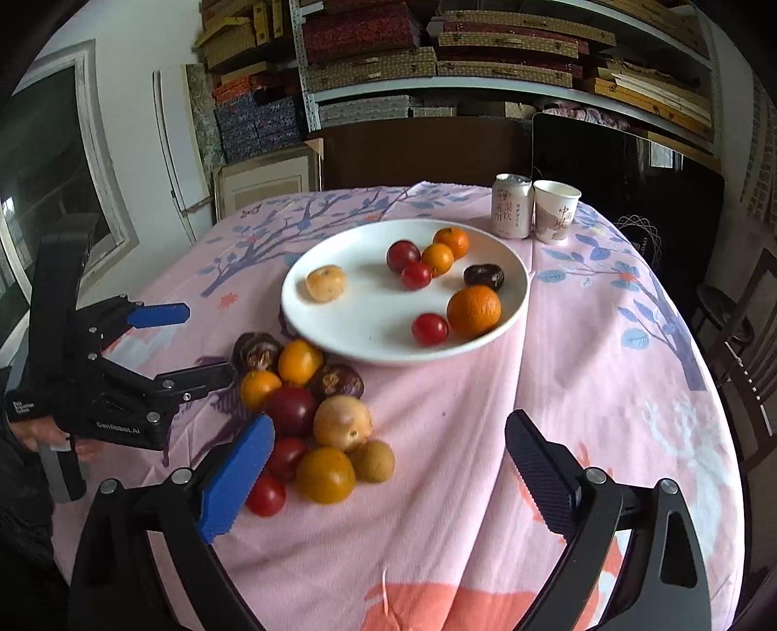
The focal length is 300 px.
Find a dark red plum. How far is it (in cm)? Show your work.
Pixel: (402, 255)
Edge pixels: (387, 264), (416, 245)
Span in the image = sqrt((416 - 387)^2 + (264 - 245)^2) = 35 px
True span ≈ 3.9 cm
Depth = focal length * true span / span in the image = 300 * 3.9 / 35 = 33.4 cm
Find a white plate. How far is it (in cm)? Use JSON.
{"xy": [369, 340], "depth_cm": 26.9}
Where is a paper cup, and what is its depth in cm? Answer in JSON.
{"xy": [555, 211], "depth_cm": 34.6}
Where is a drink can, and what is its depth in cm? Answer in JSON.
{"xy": [511, 205], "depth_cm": 37.0}
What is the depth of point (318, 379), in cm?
22.7
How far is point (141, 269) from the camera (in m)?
1.007
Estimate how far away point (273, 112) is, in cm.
109.0
